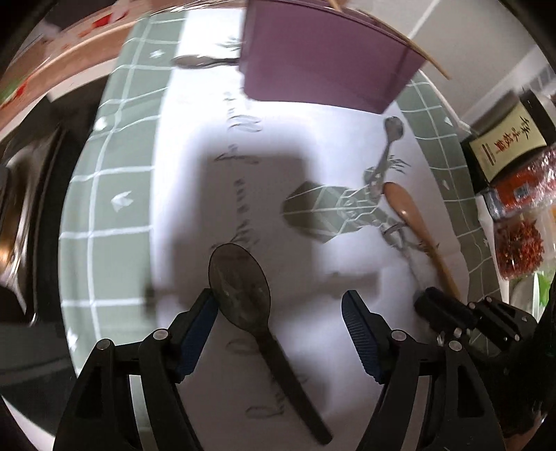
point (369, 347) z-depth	7.5 cm
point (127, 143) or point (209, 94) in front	point (127, 143)
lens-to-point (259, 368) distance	11.2 cm
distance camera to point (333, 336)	12.8 cm
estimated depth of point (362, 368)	12.5 cm
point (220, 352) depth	11.0 cm
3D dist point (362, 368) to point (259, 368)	7.6 cm
